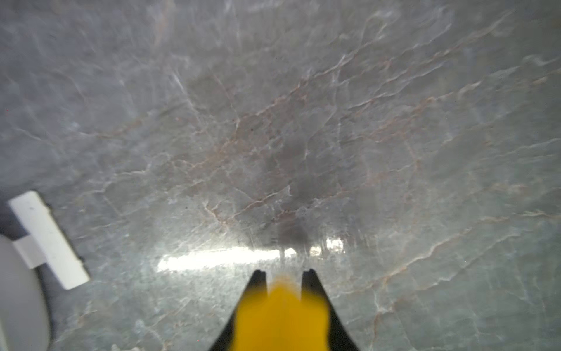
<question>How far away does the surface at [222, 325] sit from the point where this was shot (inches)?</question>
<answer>5.0</answer>
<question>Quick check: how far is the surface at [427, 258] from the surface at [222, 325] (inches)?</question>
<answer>5.4</answer>
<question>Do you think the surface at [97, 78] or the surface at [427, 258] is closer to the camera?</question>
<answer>surface at [97, 78]</answer>
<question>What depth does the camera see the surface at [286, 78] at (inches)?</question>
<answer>4.1</answer>
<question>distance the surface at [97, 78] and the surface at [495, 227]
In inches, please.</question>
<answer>9.5</answer>
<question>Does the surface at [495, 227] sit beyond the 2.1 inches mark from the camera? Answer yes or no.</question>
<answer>Yes</answer>
